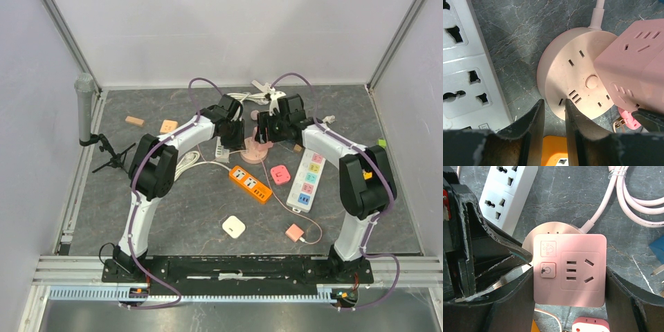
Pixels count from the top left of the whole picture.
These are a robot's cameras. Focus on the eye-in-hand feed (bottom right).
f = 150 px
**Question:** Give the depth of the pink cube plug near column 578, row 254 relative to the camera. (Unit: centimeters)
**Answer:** 11.9 centimetres

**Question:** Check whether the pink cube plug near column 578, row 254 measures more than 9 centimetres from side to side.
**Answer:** No

